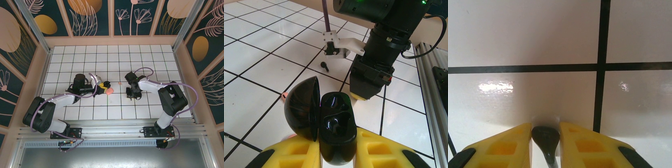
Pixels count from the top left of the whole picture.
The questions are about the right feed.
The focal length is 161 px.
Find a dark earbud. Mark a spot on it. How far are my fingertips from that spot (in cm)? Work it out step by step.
Where the fingertips would meet: at (545, 131), depth ~ 9.3 cm
Dark earbud: at (546, 140), depth ~ 9.3 cm
Forward = object depth - fingertip depth = 9.3 - 9.3 = 0.0 cm
Right of the fingertips ~ 0.0 cm
Down from the fingertips ~ 0.5 cm
Distance = sqrt(forward**2 + right**2 + down**2) = sqrt(0.0**2 + 0.0**2 + 0.5**2) = 0.5 cm
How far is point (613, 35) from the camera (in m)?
0.071
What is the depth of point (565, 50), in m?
0.076
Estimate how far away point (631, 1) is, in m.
0.064
